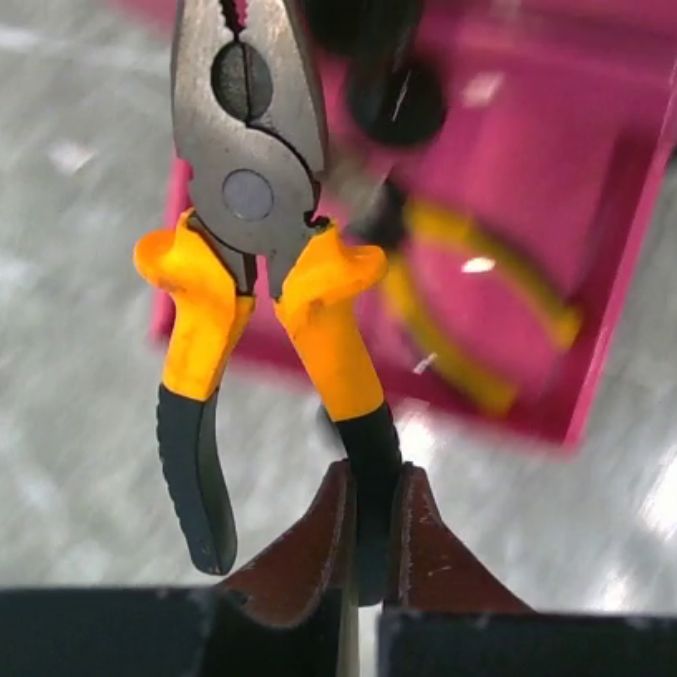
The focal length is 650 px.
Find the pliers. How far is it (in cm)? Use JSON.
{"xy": [246, 90], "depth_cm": 10.1}
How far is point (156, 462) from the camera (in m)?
0.31
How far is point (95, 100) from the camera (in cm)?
28.3
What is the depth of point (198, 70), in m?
0.10
